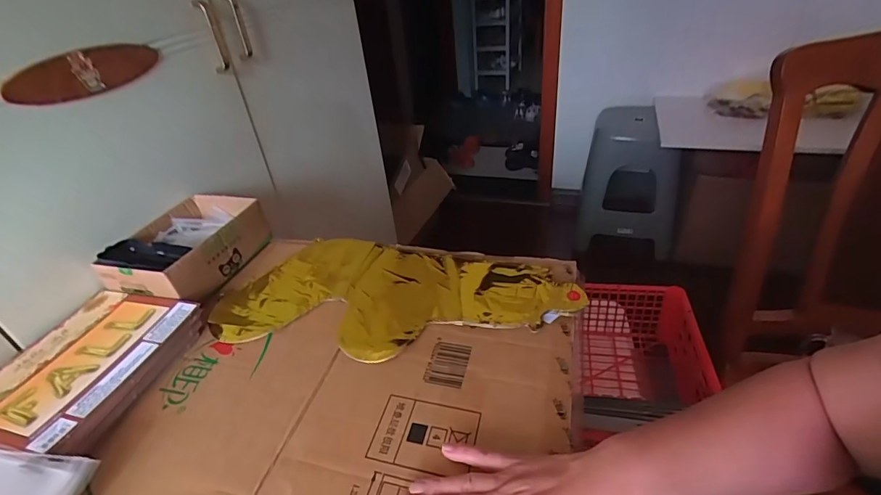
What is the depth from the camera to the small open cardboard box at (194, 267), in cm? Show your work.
Edge pixels: (109, 290), (255, 198)
Physical size across the view ≈ 24.1 cm
Apparent size = √((255 − 109)² + (290 − 198)²) = 173 px
Focal length ≈ 430 px
Depth = focal length × physical size / apparent size = 430 × 24.1 / 173 = 59.9 cm
